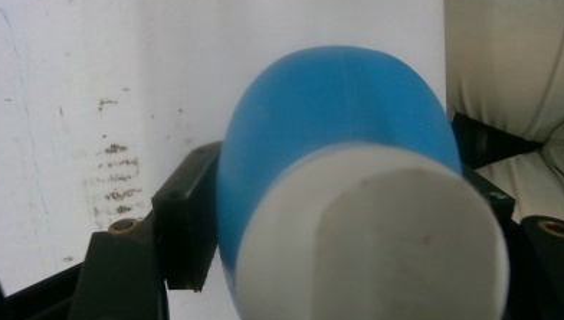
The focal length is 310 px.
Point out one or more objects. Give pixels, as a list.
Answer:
- blue bottle (327, 104)
- white cap (384, 241)

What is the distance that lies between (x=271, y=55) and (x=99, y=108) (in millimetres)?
128

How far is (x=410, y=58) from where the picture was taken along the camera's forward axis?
0.21 m

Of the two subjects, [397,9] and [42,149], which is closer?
[397,9]

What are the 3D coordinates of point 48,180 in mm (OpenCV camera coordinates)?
(-174, 15, 232)

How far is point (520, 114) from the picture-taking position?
0.36 meters

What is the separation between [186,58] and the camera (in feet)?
0.71

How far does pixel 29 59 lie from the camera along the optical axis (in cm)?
22.0

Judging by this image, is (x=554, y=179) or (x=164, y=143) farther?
(x=554, y=179)

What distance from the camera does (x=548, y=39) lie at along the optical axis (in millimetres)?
308

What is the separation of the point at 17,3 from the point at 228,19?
0.15 meters

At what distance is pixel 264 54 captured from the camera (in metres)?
0.21

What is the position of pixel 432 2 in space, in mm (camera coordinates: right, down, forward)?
(102, -107, 206)

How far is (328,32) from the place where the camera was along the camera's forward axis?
0.21m

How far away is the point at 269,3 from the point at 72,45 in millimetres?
142

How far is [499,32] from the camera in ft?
1.04

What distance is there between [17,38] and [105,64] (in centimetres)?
6.5

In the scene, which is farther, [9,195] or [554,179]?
[554,179]
